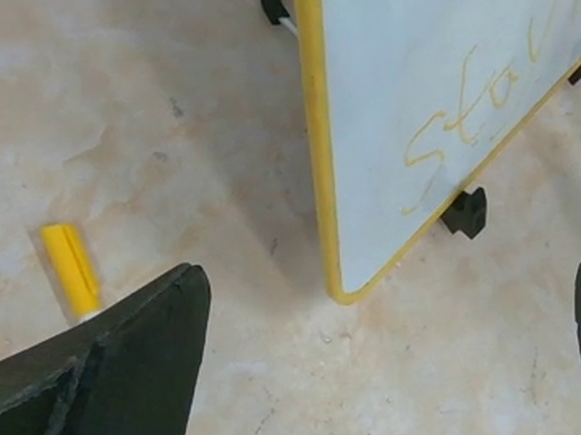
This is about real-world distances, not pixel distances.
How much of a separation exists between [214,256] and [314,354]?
69 mm

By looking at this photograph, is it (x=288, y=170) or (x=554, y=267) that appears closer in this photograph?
(x=288, y=170)

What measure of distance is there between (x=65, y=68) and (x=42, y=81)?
0.01 metres

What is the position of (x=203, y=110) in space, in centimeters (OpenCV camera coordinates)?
(-4.1, -5.3, 35.0)

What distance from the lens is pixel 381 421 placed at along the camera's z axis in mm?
352

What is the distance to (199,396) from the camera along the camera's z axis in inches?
12.73

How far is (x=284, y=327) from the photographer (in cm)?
34.3

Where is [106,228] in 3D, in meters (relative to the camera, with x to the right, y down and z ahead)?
(-0.080, 0.005, 0.323)

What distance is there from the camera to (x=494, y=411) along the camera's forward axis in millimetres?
376

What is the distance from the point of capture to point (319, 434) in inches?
13.34

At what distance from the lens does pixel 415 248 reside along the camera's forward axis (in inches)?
14.89

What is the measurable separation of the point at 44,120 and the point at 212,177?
0.08 metres

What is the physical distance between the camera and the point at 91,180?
325mm

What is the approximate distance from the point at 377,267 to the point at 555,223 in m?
0.15

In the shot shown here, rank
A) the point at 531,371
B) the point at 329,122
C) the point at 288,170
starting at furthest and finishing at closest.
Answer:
the point at 531,371
the point at 288,170
the point at 329,122

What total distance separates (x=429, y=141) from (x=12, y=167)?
0.18 meters

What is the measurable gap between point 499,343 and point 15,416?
0.34 m

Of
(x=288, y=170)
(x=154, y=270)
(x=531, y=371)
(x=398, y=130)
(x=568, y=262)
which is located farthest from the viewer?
(x=568, y=262)

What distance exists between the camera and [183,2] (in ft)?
1.17

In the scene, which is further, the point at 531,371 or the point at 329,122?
the point at 531,371

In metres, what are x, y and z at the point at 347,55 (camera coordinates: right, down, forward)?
(0.018, -0.050, 0.215)

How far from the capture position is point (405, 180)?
30.3 cm

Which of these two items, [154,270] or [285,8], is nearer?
[154,270]
